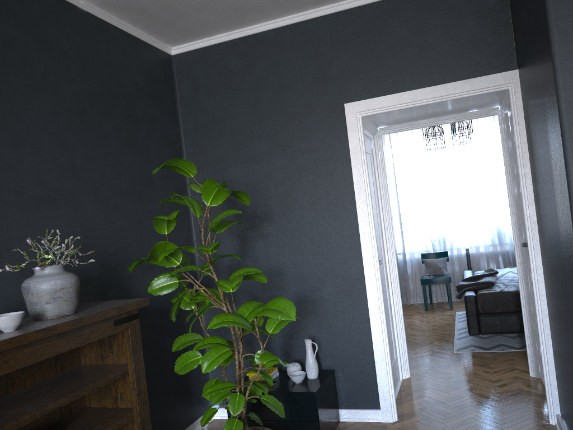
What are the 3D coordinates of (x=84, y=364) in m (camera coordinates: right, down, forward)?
(-1.08, 0.76, 2.67)

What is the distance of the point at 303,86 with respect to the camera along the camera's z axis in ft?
12.0

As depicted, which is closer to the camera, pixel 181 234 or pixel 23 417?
pixel 23 417

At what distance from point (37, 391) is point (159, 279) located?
849mm

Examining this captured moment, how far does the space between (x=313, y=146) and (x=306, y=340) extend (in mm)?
1398

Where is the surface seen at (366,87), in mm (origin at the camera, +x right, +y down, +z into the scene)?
(565, -959, 3517)

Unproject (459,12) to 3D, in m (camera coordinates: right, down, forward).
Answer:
(1.15, -1.40, 3.30)

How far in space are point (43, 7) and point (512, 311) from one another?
185 inches

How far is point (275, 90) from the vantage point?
3.74 m

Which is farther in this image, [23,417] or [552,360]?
[552,360]

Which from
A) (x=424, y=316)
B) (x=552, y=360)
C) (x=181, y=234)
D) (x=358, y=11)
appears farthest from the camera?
(x=424, y=316)

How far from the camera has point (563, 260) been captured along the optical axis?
2416mm

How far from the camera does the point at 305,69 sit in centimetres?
366

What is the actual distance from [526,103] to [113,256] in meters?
2.69

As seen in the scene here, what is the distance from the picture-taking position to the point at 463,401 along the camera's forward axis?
3715mm

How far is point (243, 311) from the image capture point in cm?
274

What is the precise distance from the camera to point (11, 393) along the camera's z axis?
7.43 ft

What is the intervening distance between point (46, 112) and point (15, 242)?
29.7 inches

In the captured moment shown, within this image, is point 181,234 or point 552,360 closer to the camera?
point 552,360

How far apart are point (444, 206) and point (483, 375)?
3856 millimetres

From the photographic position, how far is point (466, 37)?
10.8 feet

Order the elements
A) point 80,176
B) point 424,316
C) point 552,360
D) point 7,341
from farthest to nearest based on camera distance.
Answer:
point 424,316, point 552,360, point 80,176, point 7,341

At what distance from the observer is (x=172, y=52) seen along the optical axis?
4.02m
